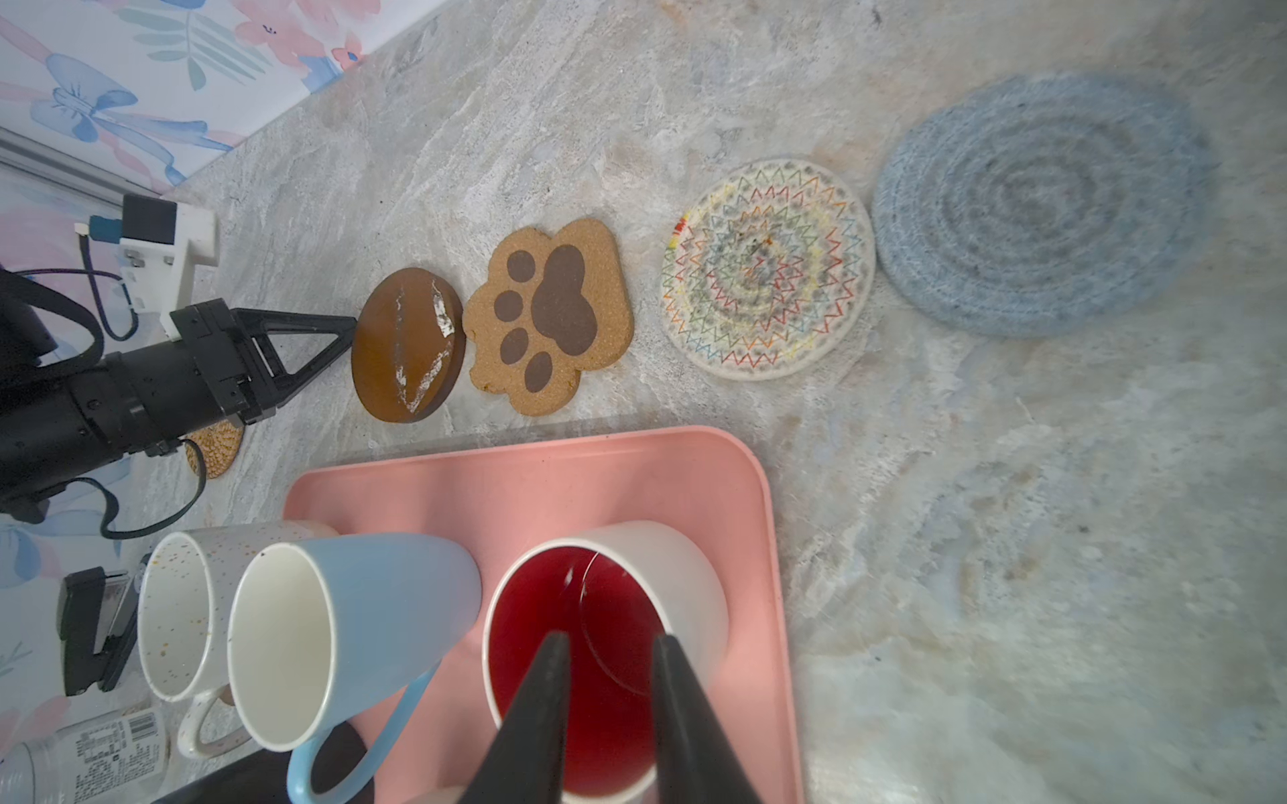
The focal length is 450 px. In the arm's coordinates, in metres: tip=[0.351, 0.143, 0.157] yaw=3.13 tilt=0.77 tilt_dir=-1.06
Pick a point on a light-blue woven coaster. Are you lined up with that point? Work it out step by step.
Light-blue woven coaster: at (1037, 202)
Where the gripper would land if it went straight down: (744, 565)
Gap right in the image ~ 0.125 m
Gap up in the image ~ 0.143 m
Image right, in the arm's axes = (cos(yaw), sin(yaw)) = (cos(3.13), sin(3.13)) = (-1.000, 0.012)
Image up, in the arm's axes = (-sin(yaw), cos(yaw)) = (-0.012, -1.000)
Move = gap right * image right + gap up * image up = 0.125 * (-1.000, 0.012) + 0.143 * (-0.012, -1.000) = (-0.127, -0.141) m
Goal = tip + move = (0.351, 0.143) + (-0.127, -0.141) = (0.224, 0.002) m
Distance to move = sqrt((-0.127)**2 + (-0.141)**2) = 0.190 m
Lined up (within 0.02 m)? 0.190 >= 0.02, so no
